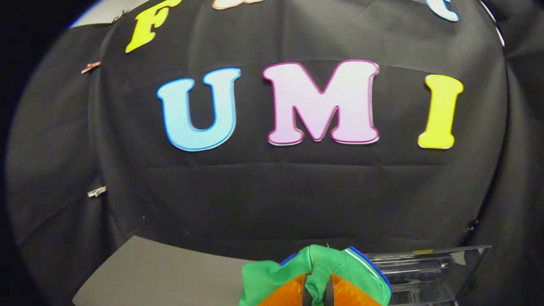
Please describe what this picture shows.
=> Colorful cut-out letters are on a black cloth backdrop, with a green and orange gripper at the bottom and a clear plastic object beside it.
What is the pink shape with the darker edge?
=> A letter M.
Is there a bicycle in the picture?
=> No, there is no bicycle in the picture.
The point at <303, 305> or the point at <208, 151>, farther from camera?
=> the point at <208, 151>
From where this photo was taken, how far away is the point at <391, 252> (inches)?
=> approx. 29.9 in
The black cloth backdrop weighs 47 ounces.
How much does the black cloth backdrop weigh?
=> The black cloth backdrop weighs 47 ounces.
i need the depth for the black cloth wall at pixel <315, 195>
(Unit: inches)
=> approx. 29.3 in
